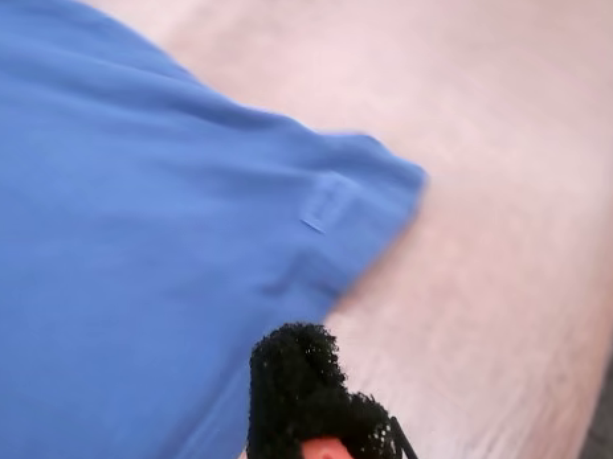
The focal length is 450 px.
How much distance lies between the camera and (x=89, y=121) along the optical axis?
26.1 centimetres

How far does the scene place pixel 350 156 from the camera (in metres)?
0.28

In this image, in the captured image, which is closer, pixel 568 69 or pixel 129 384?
pixel 129 384

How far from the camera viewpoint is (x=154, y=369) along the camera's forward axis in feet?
0.74

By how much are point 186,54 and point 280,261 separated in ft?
0.51

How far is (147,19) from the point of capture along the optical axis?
11.60 inches

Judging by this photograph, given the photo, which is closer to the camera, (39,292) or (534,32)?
(39,292)

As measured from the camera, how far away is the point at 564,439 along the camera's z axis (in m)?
0.26

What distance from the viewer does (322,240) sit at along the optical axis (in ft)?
0.85

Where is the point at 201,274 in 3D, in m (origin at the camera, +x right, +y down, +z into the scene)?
(-0.057, 0.025, 0.244)

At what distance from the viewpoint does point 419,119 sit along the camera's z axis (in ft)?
1.01

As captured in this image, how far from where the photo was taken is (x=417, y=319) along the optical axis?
0.872 ft

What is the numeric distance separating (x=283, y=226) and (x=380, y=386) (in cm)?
9.6

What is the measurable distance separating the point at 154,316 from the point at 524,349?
200 mm

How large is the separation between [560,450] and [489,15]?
0.28m

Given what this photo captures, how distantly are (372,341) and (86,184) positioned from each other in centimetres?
18.4

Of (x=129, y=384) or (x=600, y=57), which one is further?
(x=600, y=57)

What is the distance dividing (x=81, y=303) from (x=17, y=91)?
0.481 feet

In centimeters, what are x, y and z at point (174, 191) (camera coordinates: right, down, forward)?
(-7.8, -2.2, 25.7)

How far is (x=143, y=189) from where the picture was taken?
253 mm

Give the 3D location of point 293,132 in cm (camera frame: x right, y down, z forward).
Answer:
(-0.8, -5.9, 27.5)
